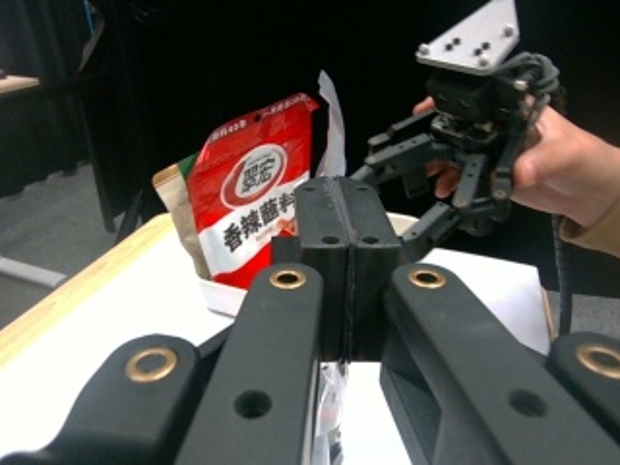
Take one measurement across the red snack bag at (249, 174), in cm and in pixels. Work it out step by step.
Physical span ≈ 18.2 cm
Edge pixels: (217, 279), (271, 105)
Apparent span = √((271 − 217)² + (279 − 105)²) = 182 px
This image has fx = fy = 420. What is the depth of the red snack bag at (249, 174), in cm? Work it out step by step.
Distance = focal length × physical span ÷ apparent span = 420 × 18.2 ÷ 182 = 42.0 cm
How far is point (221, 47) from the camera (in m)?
1.181
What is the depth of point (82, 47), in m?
2.391
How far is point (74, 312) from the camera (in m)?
0.477
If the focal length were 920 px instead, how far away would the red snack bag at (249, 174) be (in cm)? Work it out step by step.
Distance = focal length × physical span ÷ apparent span = 920 × 18.2 ÷ 182 = 92.0 cm
